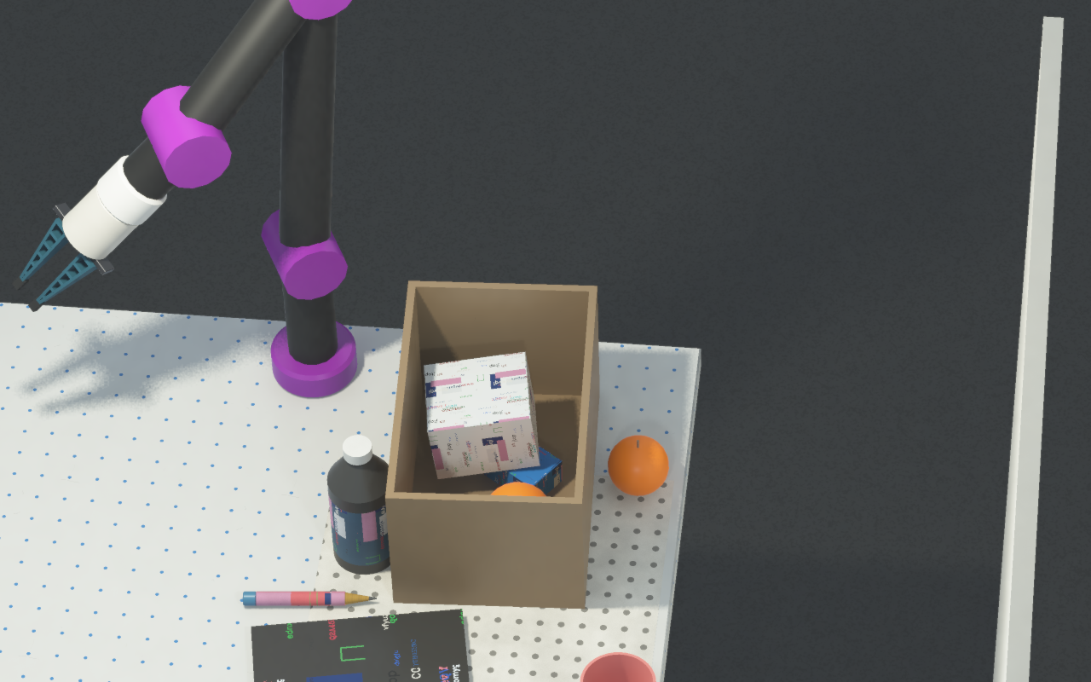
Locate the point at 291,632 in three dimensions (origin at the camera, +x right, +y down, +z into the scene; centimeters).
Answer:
(-26.3, 30.2, 482.8)

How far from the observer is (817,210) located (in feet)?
20.25

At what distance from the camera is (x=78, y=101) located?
6342 millimetres

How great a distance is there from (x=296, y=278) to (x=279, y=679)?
43.4cm

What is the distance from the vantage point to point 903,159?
6.23 meters

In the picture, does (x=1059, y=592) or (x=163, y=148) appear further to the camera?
(x=1059, y=592)

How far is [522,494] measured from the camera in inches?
191.14

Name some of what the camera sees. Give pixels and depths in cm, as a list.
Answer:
- marker [302, 598]: 485.7 cm

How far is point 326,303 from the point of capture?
16.356ft

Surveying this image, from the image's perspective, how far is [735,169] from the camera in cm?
622.6

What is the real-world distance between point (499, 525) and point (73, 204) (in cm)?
160.6

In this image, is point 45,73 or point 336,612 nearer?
point 336,612

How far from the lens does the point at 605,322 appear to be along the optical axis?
604.8 centimetres

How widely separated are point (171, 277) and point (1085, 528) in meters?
1.24

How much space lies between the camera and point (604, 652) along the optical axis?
481.6 cm

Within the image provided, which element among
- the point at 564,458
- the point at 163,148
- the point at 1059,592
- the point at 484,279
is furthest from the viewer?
the point at 484,279

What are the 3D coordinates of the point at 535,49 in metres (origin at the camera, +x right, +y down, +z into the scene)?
(-0.013, -0.399, 6.388)

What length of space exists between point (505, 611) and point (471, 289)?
1.136 feet
